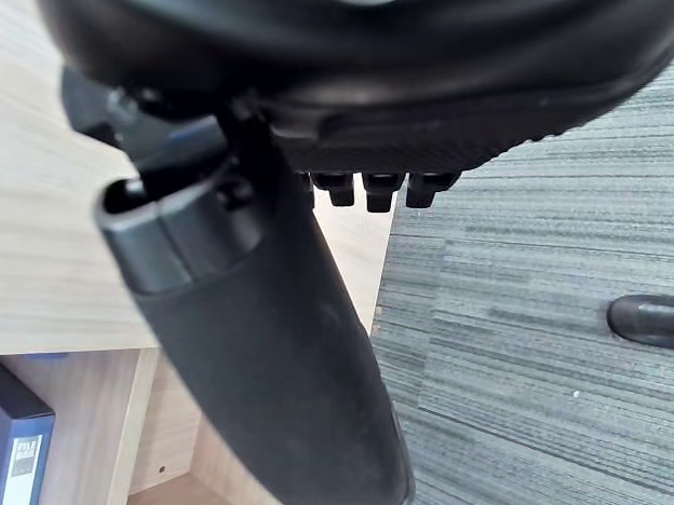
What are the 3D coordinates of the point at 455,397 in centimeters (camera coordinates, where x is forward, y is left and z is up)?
(56.9, -20.9, -25.6)

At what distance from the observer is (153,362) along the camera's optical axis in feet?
0.976

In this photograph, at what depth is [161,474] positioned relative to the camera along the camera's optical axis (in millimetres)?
686

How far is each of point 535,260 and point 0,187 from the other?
632 millimetres

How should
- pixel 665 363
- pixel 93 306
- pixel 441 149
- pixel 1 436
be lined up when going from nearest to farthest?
pixel 441 149 → pixel 93 306 → pixel 1 436 → pixel 665 363

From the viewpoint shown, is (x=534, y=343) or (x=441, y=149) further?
(x=534, y=343)

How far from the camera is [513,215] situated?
1.865 ft

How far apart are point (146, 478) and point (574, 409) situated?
0.790m

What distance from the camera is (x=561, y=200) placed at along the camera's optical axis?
534 mm

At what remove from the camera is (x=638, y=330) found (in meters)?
0.444

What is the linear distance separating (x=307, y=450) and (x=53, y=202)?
23.3 centimetres

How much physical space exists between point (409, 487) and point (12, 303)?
24.1 centimetres

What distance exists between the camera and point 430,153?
0.063 meters

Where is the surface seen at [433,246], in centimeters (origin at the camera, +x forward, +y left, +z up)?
(63.5, -19.0, 1.2)

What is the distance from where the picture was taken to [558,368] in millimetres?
498

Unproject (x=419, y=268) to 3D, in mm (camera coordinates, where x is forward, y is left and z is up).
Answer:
(643, -164, -30)

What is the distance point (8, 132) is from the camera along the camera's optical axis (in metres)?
0.181

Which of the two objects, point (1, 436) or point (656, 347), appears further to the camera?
point (656, 347)

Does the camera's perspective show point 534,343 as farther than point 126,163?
Yes

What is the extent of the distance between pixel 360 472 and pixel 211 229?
0.181ft

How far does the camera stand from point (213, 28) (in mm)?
37

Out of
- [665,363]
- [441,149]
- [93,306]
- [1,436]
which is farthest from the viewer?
[665,363]

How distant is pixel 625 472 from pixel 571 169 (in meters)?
0.458
